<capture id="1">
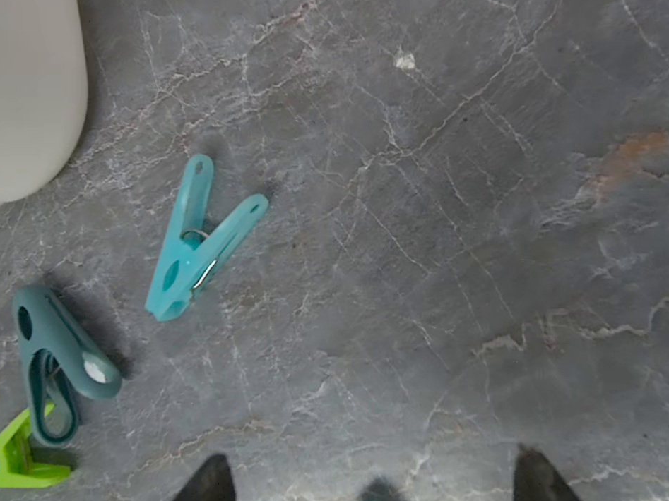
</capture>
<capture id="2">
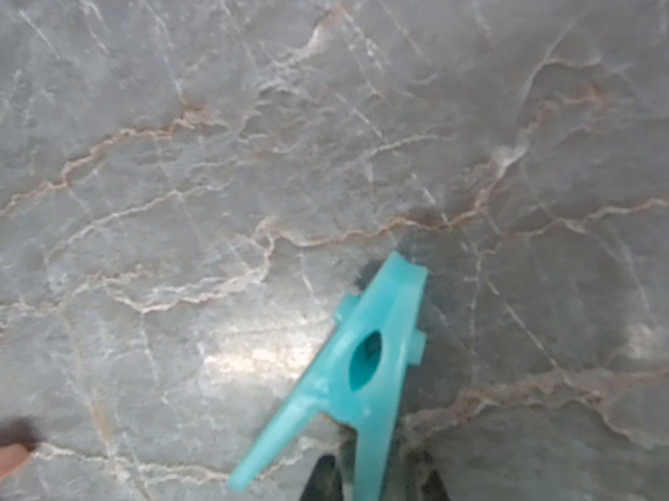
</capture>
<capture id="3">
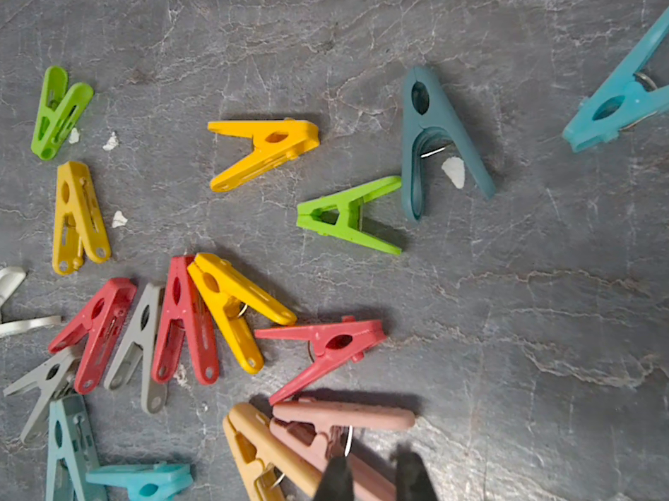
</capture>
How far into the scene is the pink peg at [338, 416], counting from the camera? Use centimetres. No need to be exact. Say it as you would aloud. nineteen centimetres
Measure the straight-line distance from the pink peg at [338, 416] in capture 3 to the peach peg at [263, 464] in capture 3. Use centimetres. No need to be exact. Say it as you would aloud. four centimetres
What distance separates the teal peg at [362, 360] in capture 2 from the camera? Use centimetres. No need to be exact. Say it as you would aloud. nine centimetres
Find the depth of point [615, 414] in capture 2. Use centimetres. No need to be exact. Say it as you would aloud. eight centimetres
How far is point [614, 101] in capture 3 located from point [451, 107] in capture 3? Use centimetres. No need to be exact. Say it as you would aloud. six centimetres
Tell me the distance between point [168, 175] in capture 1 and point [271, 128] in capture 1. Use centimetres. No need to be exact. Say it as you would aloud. five centimetres
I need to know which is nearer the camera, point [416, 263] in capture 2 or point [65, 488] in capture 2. point [416, 263] in capture 2
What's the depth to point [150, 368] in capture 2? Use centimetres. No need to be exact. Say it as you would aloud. eleven centimetres
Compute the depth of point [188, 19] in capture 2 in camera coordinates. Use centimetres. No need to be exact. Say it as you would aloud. nine centimetres
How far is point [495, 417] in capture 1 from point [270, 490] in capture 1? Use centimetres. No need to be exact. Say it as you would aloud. eight centimetres
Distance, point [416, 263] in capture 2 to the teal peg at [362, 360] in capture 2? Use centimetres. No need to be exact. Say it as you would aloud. two centimetres
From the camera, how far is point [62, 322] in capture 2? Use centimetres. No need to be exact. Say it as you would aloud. eleven centimetres
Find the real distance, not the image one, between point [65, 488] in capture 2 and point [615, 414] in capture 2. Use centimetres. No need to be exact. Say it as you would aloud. thirteen centimetres
